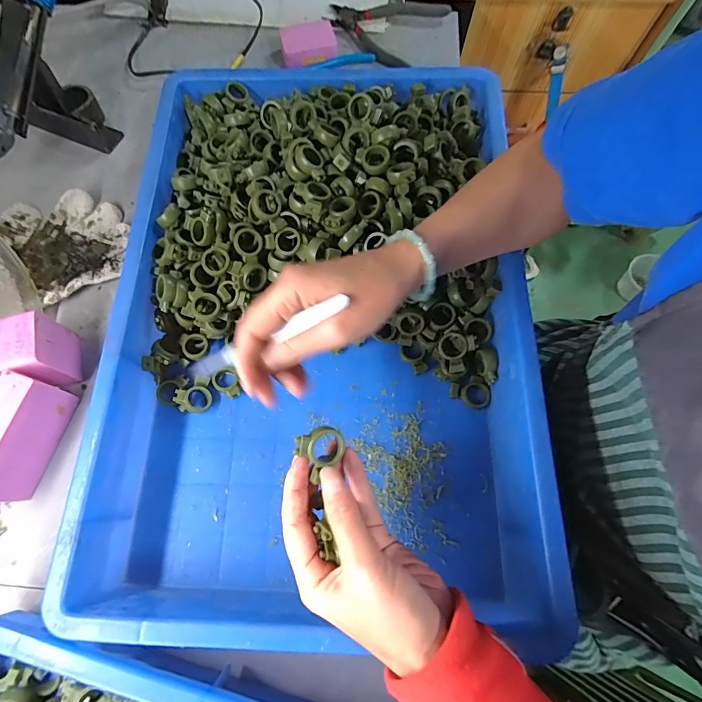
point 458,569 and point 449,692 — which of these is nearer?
point 449,692

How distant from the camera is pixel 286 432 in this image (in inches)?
14.81

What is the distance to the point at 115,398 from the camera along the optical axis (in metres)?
0.320

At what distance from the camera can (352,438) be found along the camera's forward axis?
14.89 inches

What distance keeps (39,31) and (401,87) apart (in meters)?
0.419

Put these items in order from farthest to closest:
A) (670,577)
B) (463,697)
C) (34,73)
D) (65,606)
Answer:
(34,73) > (670,577) > (65,606) > (463,697)

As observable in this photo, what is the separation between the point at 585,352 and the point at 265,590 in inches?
16.04

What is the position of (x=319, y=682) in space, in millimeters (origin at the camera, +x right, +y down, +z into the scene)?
(-27, 280, 313)

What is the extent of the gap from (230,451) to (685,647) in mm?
443

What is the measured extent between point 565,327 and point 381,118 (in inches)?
13.22

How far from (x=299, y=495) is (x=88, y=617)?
0.580 ft

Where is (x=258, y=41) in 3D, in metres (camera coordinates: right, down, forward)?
(-0.140, -0.458, 0.597)

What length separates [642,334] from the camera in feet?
0.881

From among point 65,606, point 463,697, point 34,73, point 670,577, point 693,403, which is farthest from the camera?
point 34,73

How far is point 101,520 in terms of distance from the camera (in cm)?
29.8

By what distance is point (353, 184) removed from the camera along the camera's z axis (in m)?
0.390

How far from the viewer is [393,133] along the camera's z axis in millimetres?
381

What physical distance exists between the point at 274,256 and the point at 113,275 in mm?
206

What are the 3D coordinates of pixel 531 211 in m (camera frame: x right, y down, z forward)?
(0.137, -0.106, 0.314)

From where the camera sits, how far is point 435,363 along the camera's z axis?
0.411m

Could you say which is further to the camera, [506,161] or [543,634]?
[506,161]

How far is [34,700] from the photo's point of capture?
0.279 m

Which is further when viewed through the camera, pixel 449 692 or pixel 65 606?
pixel 65 606
